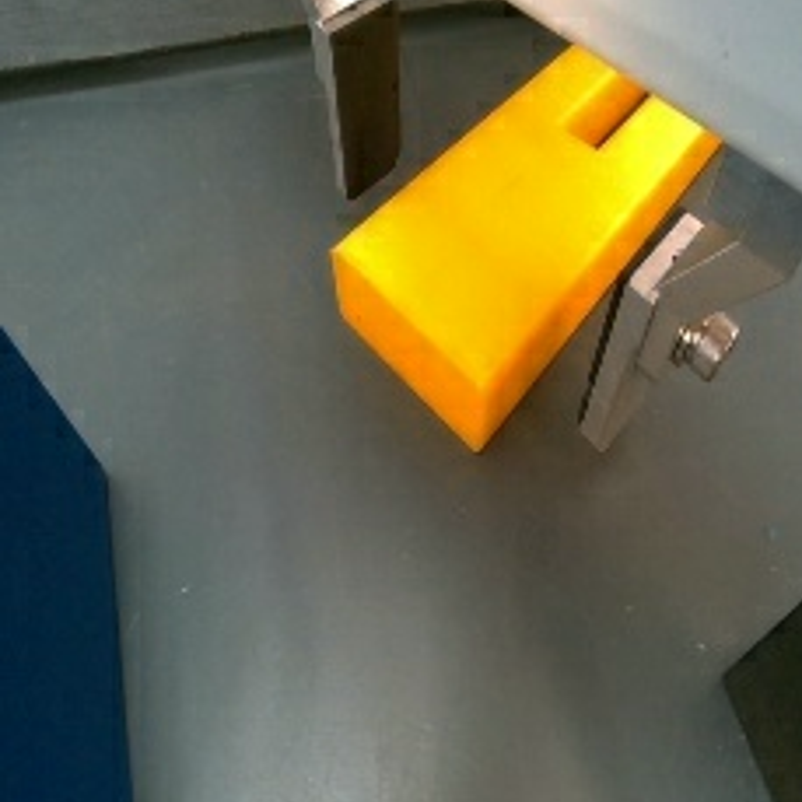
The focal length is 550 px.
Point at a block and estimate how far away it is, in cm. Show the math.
Pixel: (474, 278)
Opposite edges: (433, 165), (597, 295)
Apparent size = √((597 − 433)² + (295 − 165)²) = 209 px
Physical size ≈ 5.5 cm
Depth = focal length × physical size / apparent size = 550 × 5.5 / 209 = 14.5 cm
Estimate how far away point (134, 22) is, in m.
0.21
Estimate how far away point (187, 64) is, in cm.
21.7
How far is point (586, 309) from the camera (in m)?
0.15
